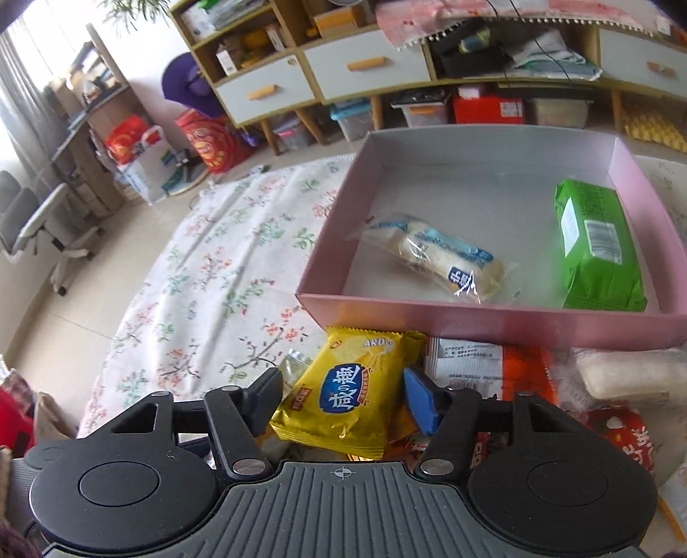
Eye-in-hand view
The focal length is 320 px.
Q1. Is the green packet seen at column 597, row 253 nearer to the point the photo was taken from than the wrapped bread roll seen at column 434, row 253?
A1. yes

Q2. What's the distance to the orange-and-white packet seen at column 493, row 360 from the camera position, in metres?
A2. 0.149 metres

Q3. Say the depth of the yellow cracker packet seen at column 347, row 395. In metres, please.
A3. 0.140 metres

Q4. Say the depth of the pink box seen at column 493, row 318. In metres, please.
A4. 0.151 metres

Q5. Range to point column 317, row 252, in metres?
A5. 0.204 metres

Q6. Range to point column 230, row 516, in metres?
A6. 0.042 metres

